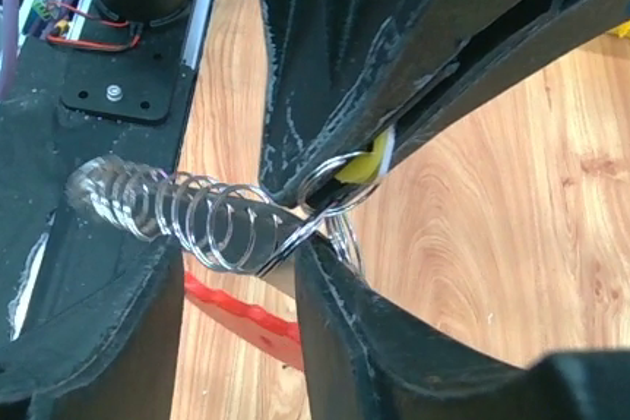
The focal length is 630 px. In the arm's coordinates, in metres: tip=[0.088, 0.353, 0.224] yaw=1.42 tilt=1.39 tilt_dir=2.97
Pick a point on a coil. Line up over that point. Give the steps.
Coil: pixel (177, 210)
Spot straight below the gripper: (223, 255)
Gap right in the image ≈ -0.011 m
Gap up in the image ≈ 0.014 m
Image right, in the arm's axes = (cos(yaw), sin(yaw)) = (cos(1.42), sin(1.42)) = (0.150, 0.989)
Image up, in the arm's axes = (-sin(yaw), cos(yaw)) = (-0.989, 0.150)
Move = gap right × image right + gap up × image up = -0.011 × (0.150, 0.989) + 0.014 × (-0.989, 0.150) = (-0.015, -0.009) m
Target = tip + move = (0.088, 0.353) + (-0.015, -0.009) = (0.073, 0.344) m
Distance to move = √((-0.015)² + (-0.009)²) = 0.017 m
Lined up already (within 0.02 m)? 0.017 < 0.02, so yes
